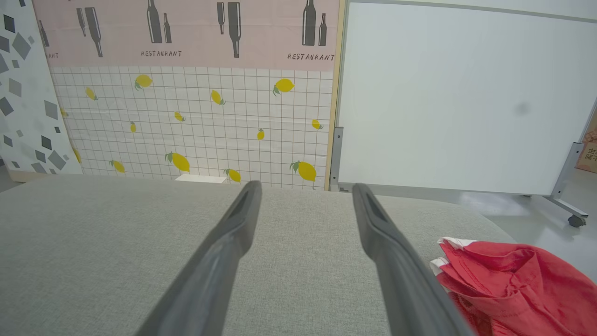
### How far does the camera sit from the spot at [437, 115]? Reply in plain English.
I'd estimate 99.5 cm.

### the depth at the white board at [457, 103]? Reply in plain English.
About 96.9 cm from the camera.

